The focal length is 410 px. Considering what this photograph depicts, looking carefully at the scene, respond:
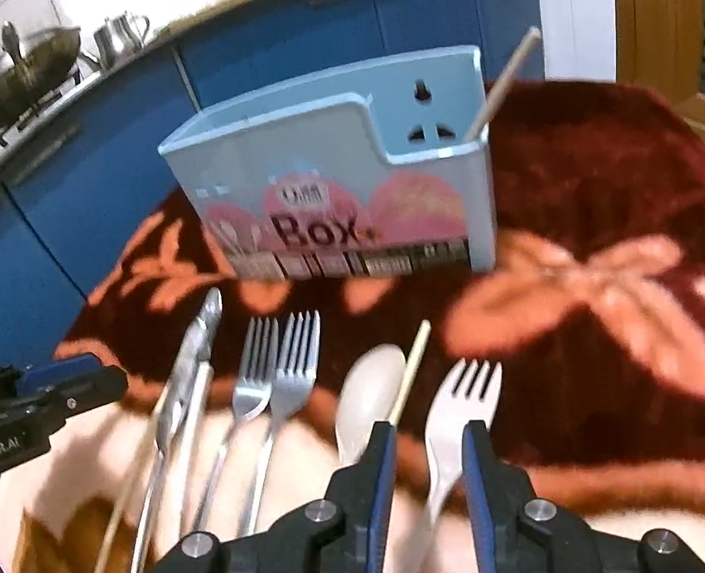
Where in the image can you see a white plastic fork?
[458, 421]

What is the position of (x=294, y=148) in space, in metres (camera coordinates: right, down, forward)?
(-0.031, -0.069, 0.196)

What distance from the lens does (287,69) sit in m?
0.775

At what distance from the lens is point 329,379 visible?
7.83 inches

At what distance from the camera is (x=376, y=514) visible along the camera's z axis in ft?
0.251

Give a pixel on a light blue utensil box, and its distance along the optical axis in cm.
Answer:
(351, 179), 20.1 cm

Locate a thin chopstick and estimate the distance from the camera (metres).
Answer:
(120, 508), 0.183 metres

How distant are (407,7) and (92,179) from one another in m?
0.807

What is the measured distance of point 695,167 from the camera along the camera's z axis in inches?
8.66

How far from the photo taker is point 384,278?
24.0 cm

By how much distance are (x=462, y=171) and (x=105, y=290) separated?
0.351 m

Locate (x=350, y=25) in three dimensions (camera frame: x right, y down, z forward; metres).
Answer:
(-0.031, -0.595, 0.804)

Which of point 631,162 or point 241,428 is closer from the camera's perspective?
point 241,428

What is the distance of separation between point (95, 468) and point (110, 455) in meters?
0.018

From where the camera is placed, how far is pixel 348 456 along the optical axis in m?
0.161

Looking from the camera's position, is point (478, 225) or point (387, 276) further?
point (387, 276)

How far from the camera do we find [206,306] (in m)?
0.267

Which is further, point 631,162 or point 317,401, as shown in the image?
point 631,162

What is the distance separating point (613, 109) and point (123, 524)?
50.4cm

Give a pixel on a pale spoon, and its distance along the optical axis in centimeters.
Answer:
(368,394), 17.8 centimeters

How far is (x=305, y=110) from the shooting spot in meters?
0.179
